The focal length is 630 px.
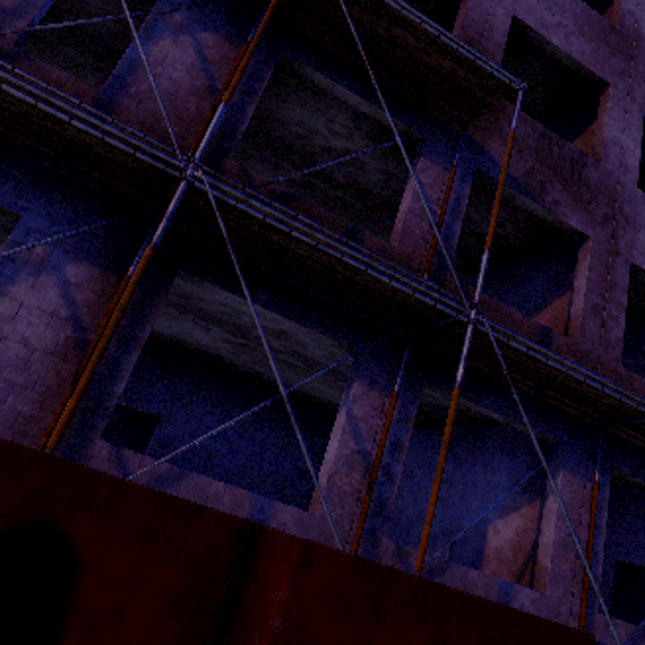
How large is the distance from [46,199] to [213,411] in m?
9.44

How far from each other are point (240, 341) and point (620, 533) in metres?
9.33

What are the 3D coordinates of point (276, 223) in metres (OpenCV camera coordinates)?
(-0.52, -1.17, 7.20)

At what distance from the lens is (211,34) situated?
9.10 m

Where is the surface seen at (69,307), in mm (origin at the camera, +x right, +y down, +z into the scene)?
(-3002, -242, 7857)

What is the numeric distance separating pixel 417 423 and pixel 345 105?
25.5 feet

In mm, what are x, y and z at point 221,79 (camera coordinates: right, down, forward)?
(-1522, -3661, 9073)

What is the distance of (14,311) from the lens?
25.0ft

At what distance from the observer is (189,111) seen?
880 centimetres

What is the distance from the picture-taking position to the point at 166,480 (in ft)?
26.5

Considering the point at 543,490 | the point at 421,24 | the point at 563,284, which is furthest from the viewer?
the point at 563,284

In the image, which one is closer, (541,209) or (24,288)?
(24,288)

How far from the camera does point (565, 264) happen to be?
1296 centimetres

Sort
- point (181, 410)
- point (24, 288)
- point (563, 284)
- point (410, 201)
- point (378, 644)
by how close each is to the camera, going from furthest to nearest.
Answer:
point (181, 410) → point (563, 284) → point (410, 201) → point (24, 288) → point (378, 644)

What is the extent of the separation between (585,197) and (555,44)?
3.53 metres

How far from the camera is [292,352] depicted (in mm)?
12750

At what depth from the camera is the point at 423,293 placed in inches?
321

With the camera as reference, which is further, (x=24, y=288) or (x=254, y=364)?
(x=254, y=364)

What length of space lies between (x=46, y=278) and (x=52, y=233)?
56cm

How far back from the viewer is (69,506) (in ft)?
0.75

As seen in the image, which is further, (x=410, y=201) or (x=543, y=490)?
(x=543, y=490)

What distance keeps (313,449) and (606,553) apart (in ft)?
24.0

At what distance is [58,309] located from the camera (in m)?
7.80
